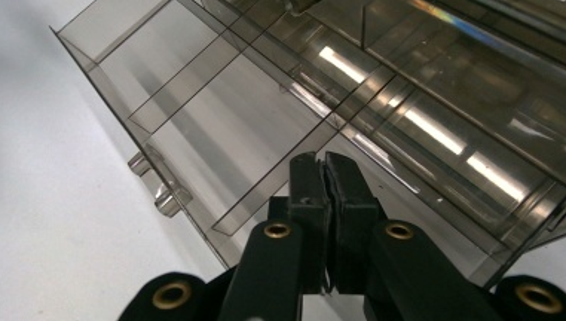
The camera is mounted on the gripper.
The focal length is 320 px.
Depth to the pulled-out drawer at [217, 125], please. (Unit: m)
=> Approximately 0.196 metres
How much distance separates the camera from the point at [294, 115], in m?
=> Approximately 0.188 metres
Which of the point at [386, 205] and the point at [499, 28] is the camera farther from?
=> The point at [386, 205]
Is the separation between the point at [238, 48] and the camera under 0.4 metres? Answer yes or no.
=> Yes
Which of the two, the point at [278, 130] or the point at [537, 309], is further from the camera?
=> The point at [278, 130]
Could you check if the point at [88, 134] is closer to the camera than 0.3 metres? Answer yes or no.
=> Yes
